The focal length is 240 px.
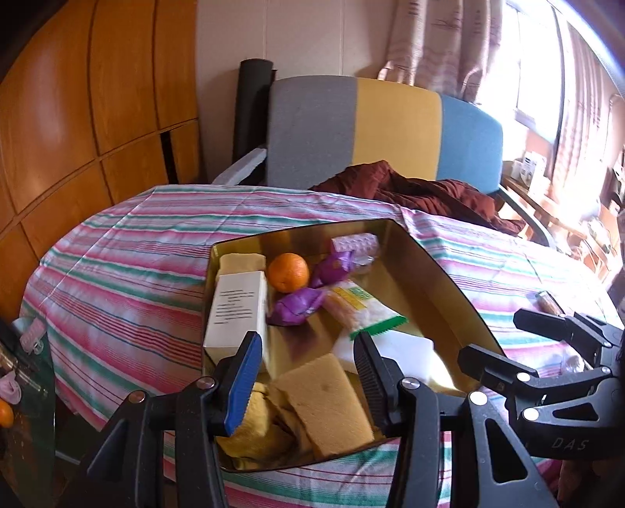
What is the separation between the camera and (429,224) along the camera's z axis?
451 millimetres

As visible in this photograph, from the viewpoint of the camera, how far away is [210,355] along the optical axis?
0.629ft

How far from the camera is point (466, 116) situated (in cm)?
72.5

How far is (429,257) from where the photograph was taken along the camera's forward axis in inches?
11.19

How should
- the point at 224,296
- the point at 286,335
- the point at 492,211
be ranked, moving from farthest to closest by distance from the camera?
the point at 492,211 → the point at 286,335 → the point at 224,296

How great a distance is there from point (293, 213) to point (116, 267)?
36.7 cm

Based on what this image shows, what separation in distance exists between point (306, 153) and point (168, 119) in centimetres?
72.0

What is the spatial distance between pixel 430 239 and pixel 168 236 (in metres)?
0.51

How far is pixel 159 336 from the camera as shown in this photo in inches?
9.73

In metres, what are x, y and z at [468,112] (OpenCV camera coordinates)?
(0.727, -0.725, 0.715)

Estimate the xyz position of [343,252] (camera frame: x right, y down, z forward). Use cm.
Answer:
(4.9, -2.7, 32.0)

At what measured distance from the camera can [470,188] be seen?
0.59 metres

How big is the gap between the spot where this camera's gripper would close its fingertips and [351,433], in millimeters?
79

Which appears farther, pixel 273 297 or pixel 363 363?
pixel 273 297

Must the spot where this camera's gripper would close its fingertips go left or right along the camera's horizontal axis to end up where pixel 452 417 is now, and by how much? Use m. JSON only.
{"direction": "right", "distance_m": 0.047}

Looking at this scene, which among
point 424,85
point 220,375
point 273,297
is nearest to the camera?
point 220,375

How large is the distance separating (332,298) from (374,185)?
0.46 m

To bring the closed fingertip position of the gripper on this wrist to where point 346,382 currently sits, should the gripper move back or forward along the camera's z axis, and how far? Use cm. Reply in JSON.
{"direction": "forward", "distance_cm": 3.7}

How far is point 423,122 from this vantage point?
781 mm

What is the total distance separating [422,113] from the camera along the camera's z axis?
0.77 metres

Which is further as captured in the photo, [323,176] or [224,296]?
[323,176]

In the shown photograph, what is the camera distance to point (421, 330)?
261 mm

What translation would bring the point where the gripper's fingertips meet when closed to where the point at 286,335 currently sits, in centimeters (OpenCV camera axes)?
(-2.3, 3.4, 13.0)

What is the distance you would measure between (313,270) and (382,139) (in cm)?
83.0

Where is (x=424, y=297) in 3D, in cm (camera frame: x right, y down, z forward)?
(16.1, 3.3, 29.9)

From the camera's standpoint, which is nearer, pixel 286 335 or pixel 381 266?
pixel 286 335

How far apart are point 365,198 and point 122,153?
914mm
